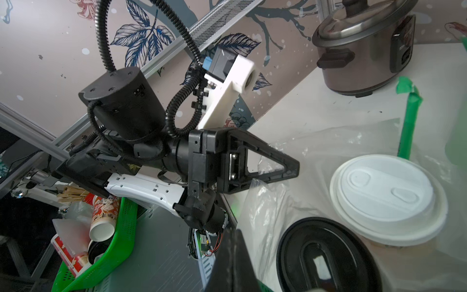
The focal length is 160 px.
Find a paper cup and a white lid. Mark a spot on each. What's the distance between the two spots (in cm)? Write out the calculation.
Paper cup: at (106, 207), depth: about 53.8 cm
White lid: at (386, 199), depth: about 15.0 cm
Offset in the image plane: about 57.6 cm
Depth offset = 53.8 - 15.0 = 38.8 cm
Distance = sqrt(offset in the image plane^2 + depth offset^2) = sqrt(57.6^2 + 38.8^2) = 69.4 cm
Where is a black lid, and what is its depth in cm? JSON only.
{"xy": [325, 259], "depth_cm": 15.1}
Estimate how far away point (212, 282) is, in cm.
6.0
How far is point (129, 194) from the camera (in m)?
0.381
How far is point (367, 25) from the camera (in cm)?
34.9
